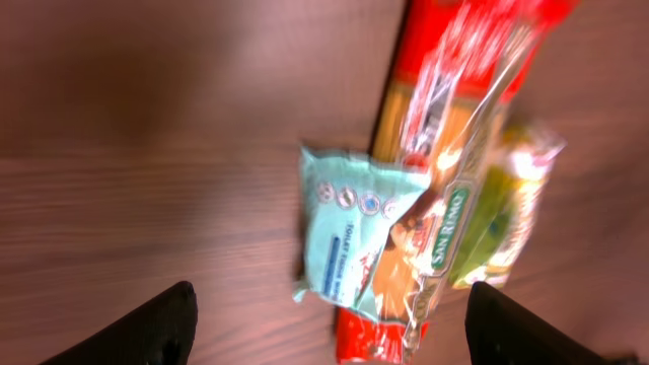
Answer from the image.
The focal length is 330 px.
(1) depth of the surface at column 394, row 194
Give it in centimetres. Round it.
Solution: 21
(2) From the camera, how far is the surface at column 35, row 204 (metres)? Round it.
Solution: 0.20
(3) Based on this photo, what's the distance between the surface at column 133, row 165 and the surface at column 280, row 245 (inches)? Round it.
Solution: 5
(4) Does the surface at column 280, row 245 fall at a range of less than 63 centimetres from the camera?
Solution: yes
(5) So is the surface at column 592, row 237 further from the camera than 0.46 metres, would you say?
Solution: no
